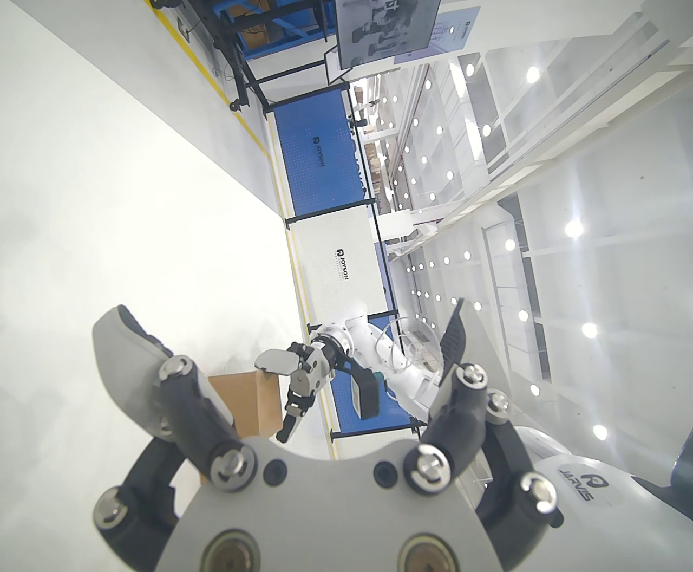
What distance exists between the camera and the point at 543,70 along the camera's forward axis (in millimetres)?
3123

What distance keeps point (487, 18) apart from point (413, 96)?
3.138 m

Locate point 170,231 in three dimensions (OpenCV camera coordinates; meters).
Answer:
(-0.195, -0.073, 0.310)

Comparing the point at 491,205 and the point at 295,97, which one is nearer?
the point at 295,97

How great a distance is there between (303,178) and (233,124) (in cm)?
110.6

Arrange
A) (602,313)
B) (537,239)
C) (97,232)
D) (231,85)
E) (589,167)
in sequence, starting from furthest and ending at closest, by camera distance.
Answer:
(537,239)
(602,313)
(589,167)
(231,85)
(97,232)

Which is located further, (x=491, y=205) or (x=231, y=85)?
(x=491, y=205)

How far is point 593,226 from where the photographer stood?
3373mm

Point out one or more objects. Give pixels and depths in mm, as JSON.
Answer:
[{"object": "brown carton", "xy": [243, 398], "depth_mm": 305}, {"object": "white table", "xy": [135, 216], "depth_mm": 257}]

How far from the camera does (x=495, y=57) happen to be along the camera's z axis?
3.658 meters

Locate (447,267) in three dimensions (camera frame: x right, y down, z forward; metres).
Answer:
(3.018, -0.595, 6.681)

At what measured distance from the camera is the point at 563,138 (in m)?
3.169

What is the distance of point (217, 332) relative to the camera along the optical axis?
379mm

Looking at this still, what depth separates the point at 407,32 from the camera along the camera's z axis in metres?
1.832

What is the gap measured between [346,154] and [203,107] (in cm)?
175.5

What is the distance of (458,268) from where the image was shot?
631.7 centimetres

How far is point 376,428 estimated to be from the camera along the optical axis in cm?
320.7

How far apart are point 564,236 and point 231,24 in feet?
16.129
